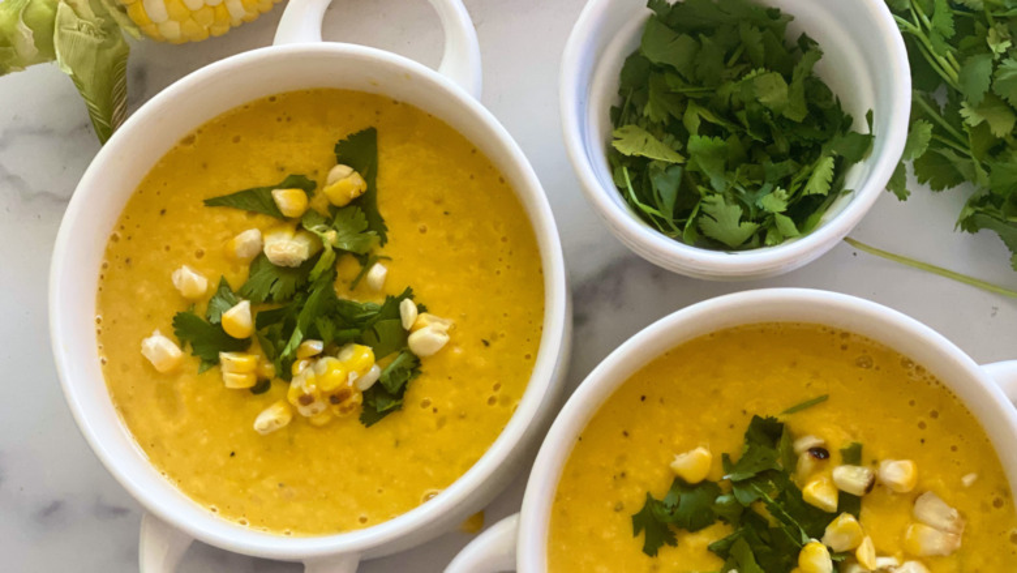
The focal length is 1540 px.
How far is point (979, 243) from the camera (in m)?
0.381
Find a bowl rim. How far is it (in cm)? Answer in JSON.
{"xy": [471, 477], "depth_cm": 34.0}
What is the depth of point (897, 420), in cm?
34.3
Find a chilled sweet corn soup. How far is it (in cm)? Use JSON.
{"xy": [334, 376], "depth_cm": 34.9}
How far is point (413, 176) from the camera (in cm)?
36.7
